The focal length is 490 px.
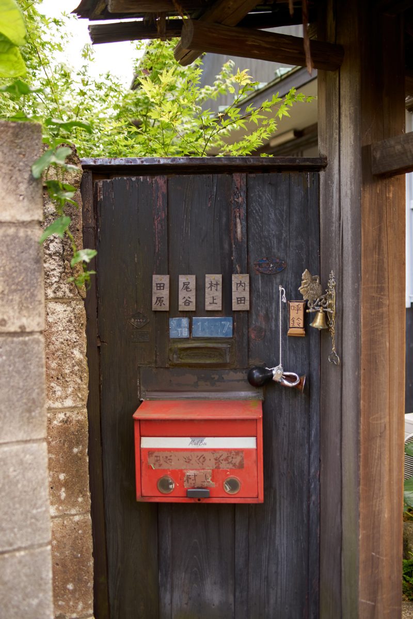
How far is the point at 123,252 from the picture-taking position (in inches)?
103

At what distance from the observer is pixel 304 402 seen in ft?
8.76

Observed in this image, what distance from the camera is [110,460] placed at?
105 inches

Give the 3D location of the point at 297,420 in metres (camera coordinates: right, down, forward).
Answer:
(0.49, 0.60, 2.67)

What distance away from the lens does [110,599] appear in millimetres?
2705

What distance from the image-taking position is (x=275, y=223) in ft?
8.55

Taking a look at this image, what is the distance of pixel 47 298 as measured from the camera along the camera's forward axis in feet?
7.22

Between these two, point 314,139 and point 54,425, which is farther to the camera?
point 314,139

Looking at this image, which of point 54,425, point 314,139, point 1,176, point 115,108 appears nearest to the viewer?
point 1,176

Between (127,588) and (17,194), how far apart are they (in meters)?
2.24

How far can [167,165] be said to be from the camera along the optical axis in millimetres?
2541

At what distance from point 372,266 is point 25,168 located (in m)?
1.65

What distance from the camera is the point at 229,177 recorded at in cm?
259

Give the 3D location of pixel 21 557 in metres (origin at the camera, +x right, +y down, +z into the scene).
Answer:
(-0.59, 0.79, 1.57)

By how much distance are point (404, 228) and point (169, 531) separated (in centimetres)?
203

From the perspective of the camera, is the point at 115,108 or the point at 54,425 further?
the point at 115,108

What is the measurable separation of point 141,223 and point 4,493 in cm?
150

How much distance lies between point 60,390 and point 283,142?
5.30m

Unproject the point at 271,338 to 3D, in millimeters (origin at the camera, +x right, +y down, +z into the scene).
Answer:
(346, 156, 2633)

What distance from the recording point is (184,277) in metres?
2.58

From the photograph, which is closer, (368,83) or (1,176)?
(1,176)

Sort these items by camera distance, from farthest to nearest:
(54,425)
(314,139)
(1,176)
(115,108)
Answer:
(314,139), (115,108), (54,425), (1,176)

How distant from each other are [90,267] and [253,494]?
1.42 meters
